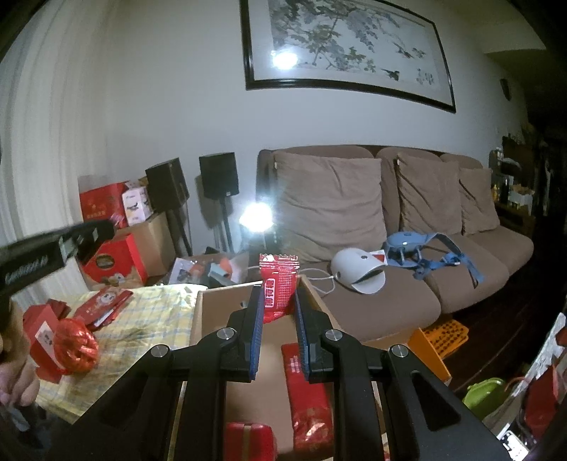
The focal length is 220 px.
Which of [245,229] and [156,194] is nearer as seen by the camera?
[245,229]

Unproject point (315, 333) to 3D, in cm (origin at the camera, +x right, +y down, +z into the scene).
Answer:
(1.5, 4.0, 8.3)

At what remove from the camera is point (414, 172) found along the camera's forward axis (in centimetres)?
101.7

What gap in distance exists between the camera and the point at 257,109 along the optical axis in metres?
1.08

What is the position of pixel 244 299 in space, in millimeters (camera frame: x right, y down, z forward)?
(-76, 144, 472)

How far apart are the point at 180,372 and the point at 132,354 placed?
0.38m

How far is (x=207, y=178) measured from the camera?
3.427ft

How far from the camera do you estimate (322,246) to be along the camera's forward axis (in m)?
0.92

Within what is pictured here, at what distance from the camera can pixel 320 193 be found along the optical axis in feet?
3.15

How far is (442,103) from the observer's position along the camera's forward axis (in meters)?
1.13

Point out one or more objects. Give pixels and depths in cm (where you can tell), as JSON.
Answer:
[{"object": "red box", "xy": [250, 442]}, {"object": "brown sofa", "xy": [372, 248]}, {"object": "yellow checked tablecloth", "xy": [156, 319], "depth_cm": 39.9}, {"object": "open cardboard box", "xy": [198, 319], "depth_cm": 36.2}, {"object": "red snack packet", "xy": [278, 287], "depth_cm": 12.7}, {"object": "shiny red ball", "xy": [76, 346]}]

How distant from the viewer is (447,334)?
0.71 m

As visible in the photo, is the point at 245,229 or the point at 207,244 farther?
the point at 207,244

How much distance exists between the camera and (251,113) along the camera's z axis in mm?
1091

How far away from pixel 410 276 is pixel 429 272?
8.8 centimetres

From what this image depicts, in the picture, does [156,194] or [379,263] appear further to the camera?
[156,194]

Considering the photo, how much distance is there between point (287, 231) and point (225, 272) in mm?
314

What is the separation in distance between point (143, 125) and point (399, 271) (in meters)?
1.56
